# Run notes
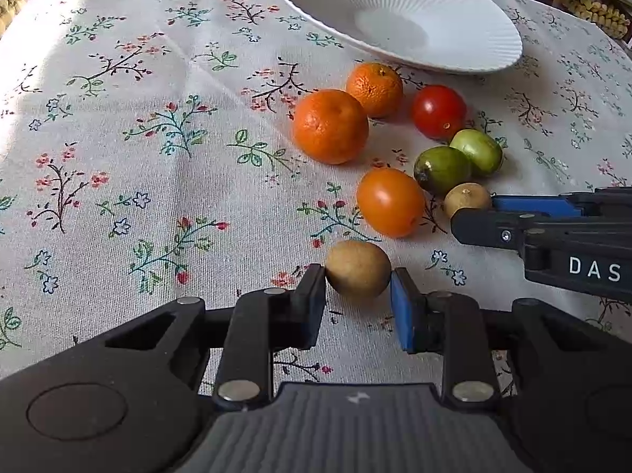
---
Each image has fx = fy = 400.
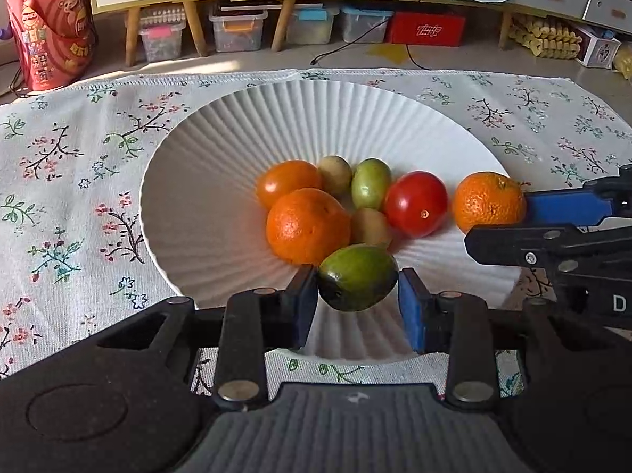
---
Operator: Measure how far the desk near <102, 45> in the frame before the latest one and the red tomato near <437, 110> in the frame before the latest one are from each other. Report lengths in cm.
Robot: Roughly 24.4 cm
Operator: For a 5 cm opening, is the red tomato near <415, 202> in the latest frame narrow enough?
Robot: Yes
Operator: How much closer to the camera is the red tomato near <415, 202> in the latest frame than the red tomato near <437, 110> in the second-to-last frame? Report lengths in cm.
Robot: 3.4 cm
